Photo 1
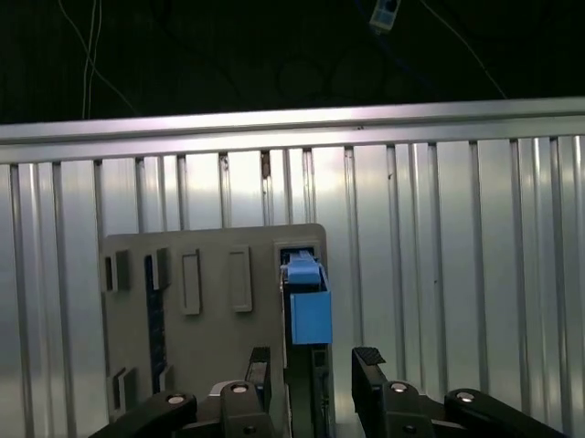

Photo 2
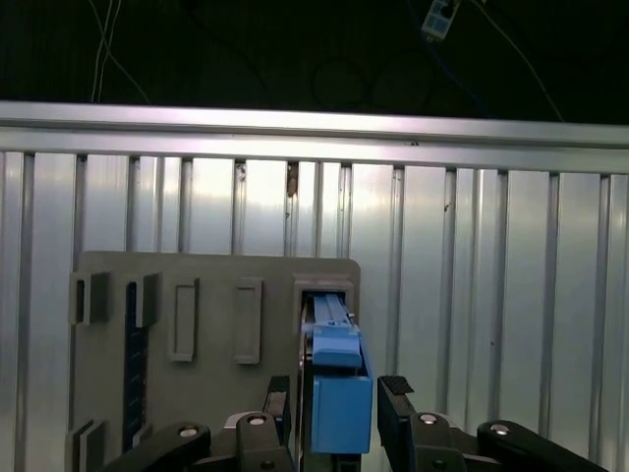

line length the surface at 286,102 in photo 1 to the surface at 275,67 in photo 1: 11.8 centimetres
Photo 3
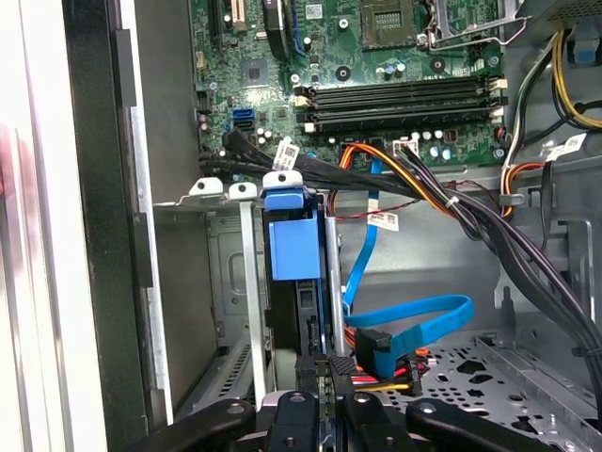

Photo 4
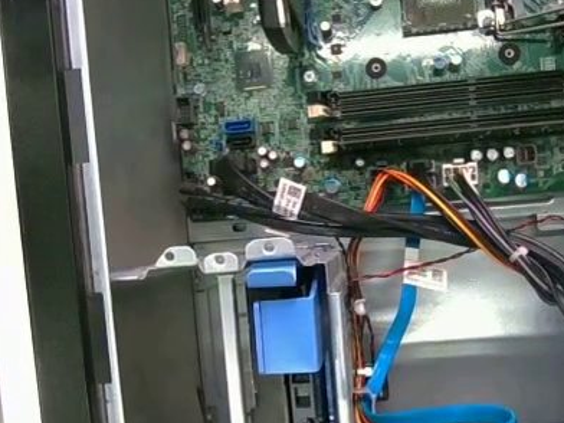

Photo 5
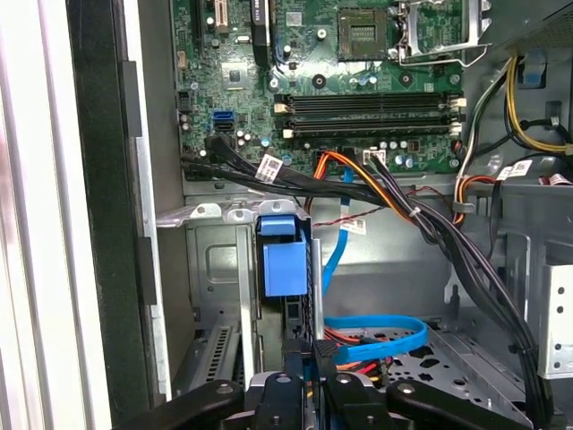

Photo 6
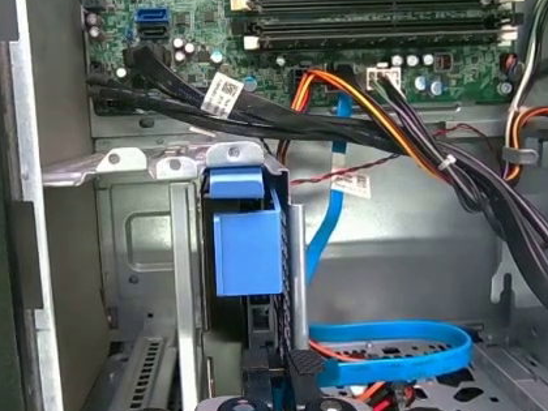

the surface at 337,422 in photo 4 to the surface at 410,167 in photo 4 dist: 15.4 centimetres
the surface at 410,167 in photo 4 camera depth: 31.0 centimetres
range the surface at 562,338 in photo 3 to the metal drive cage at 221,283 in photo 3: 25.8 centimetres
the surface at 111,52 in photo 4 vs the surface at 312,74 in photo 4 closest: The surface at 111,52 in photo 4
